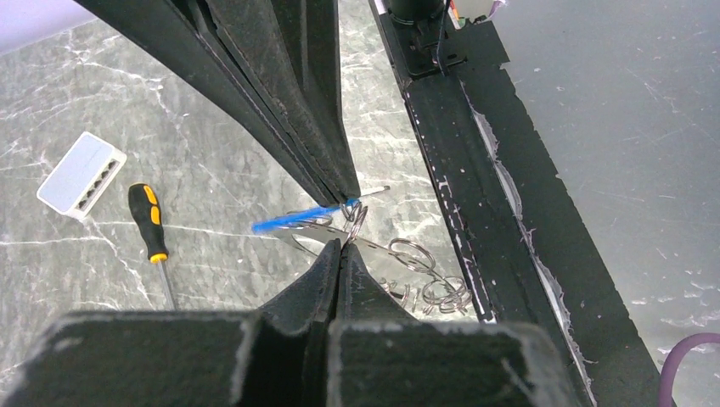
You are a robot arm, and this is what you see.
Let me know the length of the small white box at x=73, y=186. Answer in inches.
~4.1 inches
